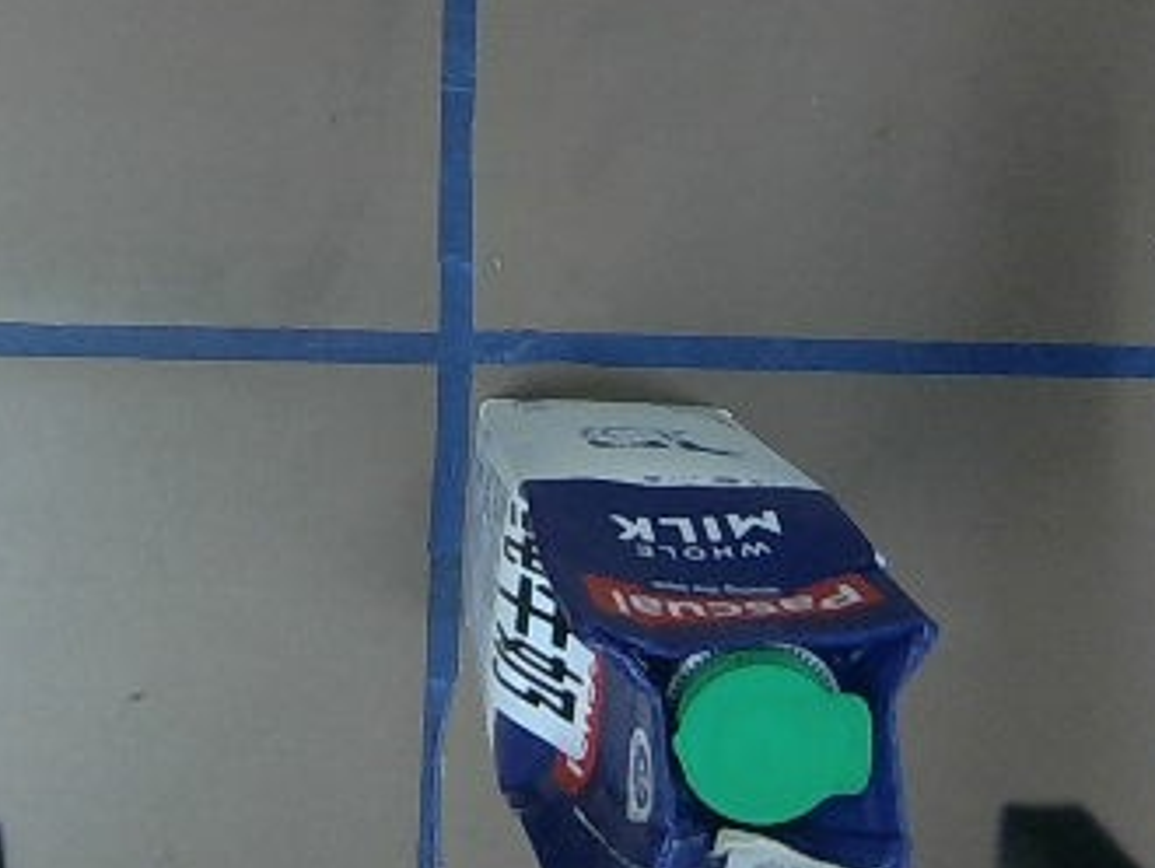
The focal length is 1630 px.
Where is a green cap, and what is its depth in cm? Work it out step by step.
Location: (771, 743)
Edges: (677, 736), (869, 736)
Apparent size = 869 - 677 = 192 px
True size ≈ 3.5 cm
Depth = focal length * true size / apparent size = 1630 * 3.5 / 192 = 29.7 cm
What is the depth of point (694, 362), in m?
0.48
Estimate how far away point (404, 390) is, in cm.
48.3
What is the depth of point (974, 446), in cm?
48.4
